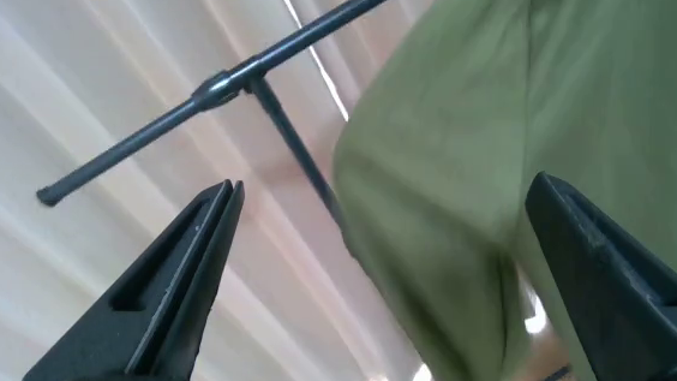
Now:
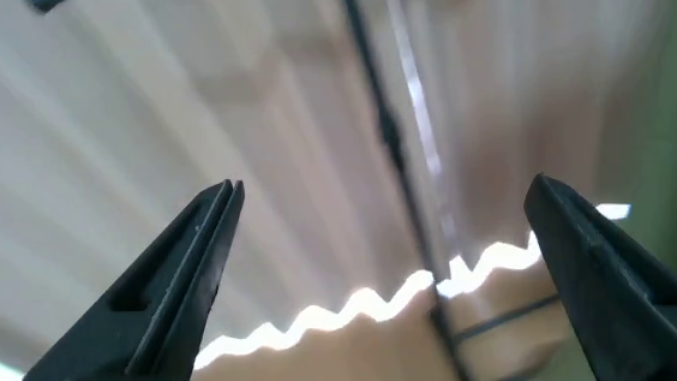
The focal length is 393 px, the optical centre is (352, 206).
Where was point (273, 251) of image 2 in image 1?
[279, 357]
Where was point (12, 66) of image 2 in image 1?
[31, 230]
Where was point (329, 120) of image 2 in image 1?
[312, 229]
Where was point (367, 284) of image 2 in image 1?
[379, 377]
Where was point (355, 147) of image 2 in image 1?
[341, 248]
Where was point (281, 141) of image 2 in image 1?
[271, 254]
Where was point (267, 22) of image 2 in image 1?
[243, 160]
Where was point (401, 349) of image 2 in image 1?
out of view
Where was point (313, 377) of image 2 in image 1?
out of view
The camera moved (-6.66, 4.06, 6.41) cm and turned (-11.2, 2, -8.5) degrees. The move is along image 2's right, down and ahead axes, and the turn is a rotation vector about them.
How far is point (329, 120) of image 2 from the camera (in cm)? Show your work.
In image 1: (312, 229)
Lens distortion: small
With the camera's turn undone = (312, 229) rotated by (11.2, -2, 8.5) degrees = (300, 145)
Disparity in x = 300 − 329 = -29 px
Pixels from centre = 300 − 352 = -52 px
Depth = (focal length × move right − pixels from centre × move ahead) / disparity = (393 × (-6.66) − (-52) × 6.41) / (-29) = (-2617.38 − (-333.32)) / (-29) = -2284.06 / (-29) = 78.8 cm
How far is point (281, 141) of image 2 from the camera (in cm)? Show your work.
In image 1: (271, 254)
Lens distortion: small
With the camera's turn undone = (271, 254) rotated by (11.2, -2, 8.5) degrees = (256, 164)
Disparity in x = 256 − 281 = -25 px
Pixels from centre = 256 − 352 = -96 px
Depth = (focal length × move right − pixels from centre × move ahead) / disparity = (393 × (-6.66) − (-96) × 6.41) / (-25) = (-2617.38 − (-615.36)) / (-25) = -2002.02 / (-25) = 80.1 cm
